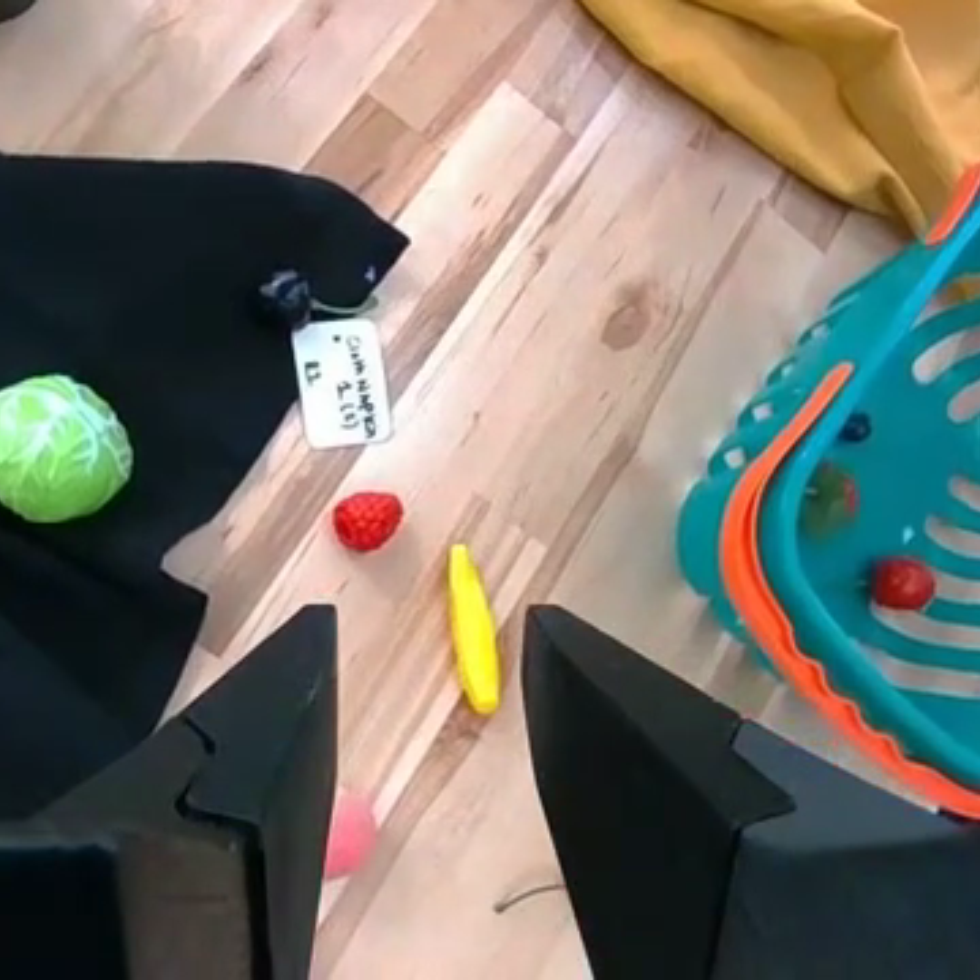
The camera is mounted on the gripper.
left/right distance from the fingertips to the red berry at (368, 515)
(Unit: cm)
Left 0.9 centimetres
lateral offset of the pink ball at (355, 818) from the gripper fingers in cm?
Left 1.4 centimetres
What is the forward (approach-axis) distance from the jaw tips to the lime-green ball at (53, 458) in cm?
17.3 centimetres
